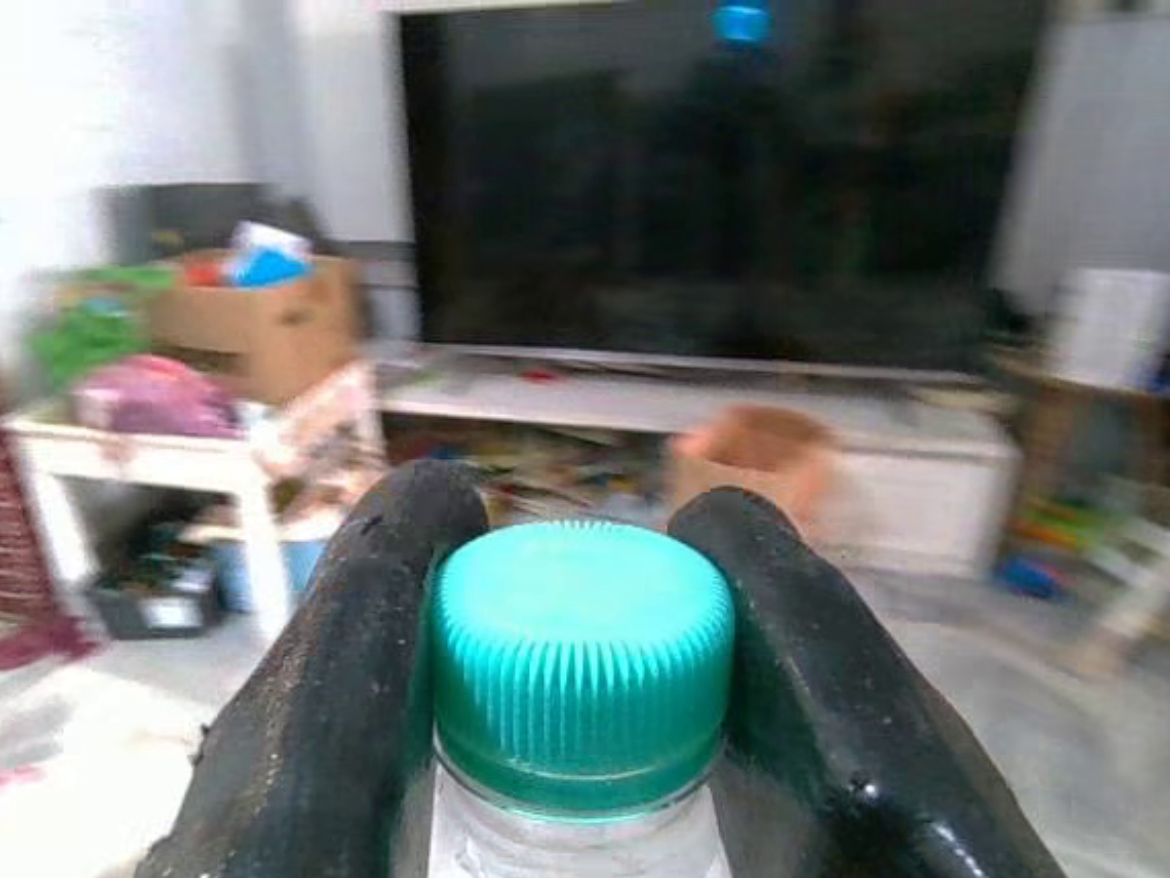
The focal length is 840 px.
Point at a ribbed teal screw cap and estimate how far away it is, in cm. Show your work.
Location: (579, 634)
Edge pixels: (436, 667), (729, 667)
Size in pixels = 729 - 436 = 293 px
Actual size ≈ 2.6 cm
Distance from the camera = focal length × actual size / size in pixels = 840 × 2.6 / 293 = 7.5 cm
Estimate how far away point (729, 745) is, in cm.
7.6
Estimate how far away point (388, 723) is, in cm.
6.1
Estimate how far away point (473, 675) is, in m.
0.070
